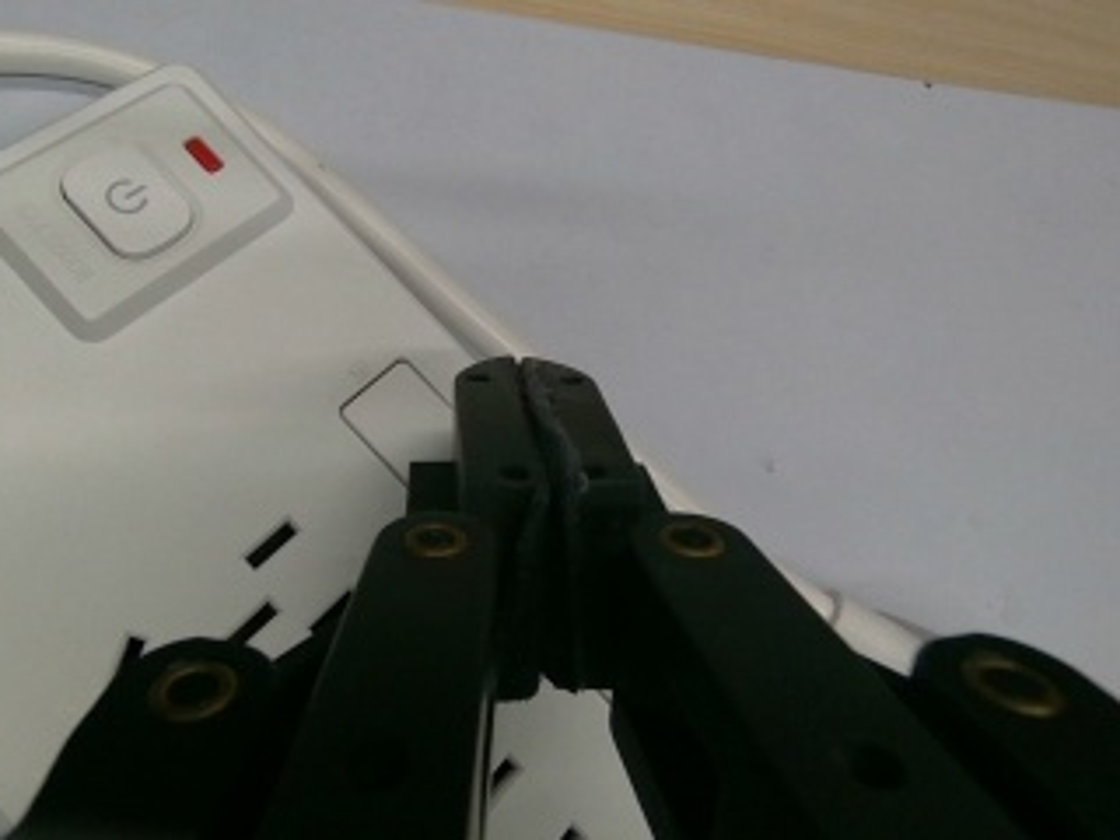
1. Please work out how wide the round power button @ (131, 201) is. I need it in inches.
0.7 inches
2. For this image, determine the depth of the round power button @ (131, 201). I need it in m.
0.110 meters
